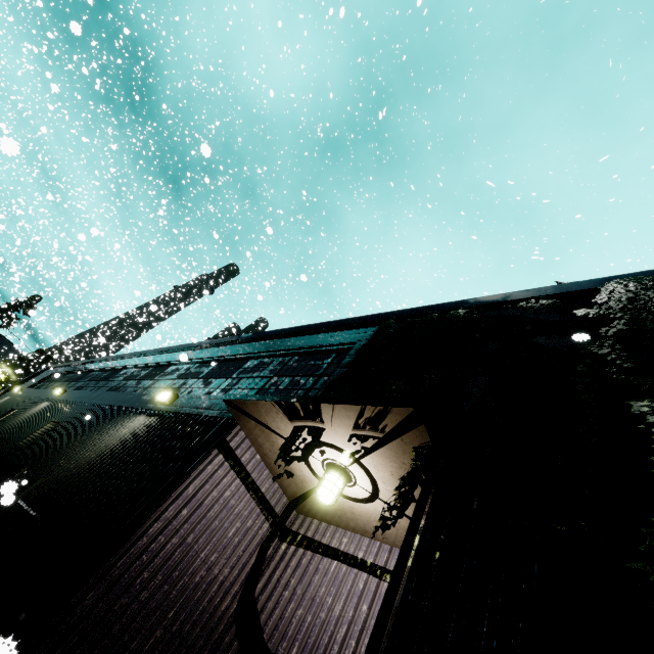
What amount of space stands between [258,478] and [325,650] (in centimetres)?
216

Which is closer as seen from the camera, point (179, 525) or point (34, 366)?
point (179, 525)

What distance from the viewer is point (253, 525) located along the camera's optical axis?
193 inches

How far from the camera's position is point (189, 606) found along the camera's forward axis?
13.3 feet

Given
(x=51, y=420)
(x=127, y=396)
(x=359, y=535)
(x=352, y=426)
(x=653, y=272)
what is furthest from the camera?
(x=51, y=420)

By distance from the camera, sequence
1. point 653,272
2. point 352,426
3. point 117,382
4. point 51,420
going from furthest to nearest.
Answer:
point 117,382
point 51,420
point 653,272
point 352,426

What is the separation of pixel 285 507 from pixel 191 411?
241cm

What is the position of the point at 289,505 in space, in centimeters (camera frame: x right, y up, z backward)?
(-62, -298, -547)

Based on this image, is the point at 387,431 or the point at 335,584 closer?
the point at 387,431

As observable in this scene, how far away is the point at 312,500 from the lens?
16.3 ft

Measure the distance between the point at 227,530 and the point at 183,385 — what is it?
14.1 ft

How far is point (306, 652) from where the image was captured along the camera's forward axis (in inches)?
149

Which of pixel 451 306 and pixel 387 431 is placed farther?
pixel 451 306

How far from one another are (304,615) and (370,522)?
1365mm

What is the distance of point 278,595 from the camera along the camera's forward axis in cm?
448

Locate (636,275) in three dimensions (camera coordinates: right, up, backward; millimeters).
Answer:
(3608, 602, -3816)

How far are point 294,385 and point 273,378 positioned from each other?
77cm

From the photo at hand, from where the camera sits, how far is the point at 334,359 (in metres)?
5.85

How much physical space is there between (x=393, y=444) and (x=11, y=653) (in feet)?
10.2

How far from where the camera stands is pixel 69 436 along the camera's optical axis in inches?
303

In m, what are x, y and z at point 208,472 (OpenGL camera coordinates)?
(-1.61, -1.98, -4.45)

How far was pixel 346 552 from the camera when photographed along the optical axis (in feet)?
15.1

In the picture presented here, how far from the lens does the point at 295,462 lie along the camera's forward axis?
4.58 meters
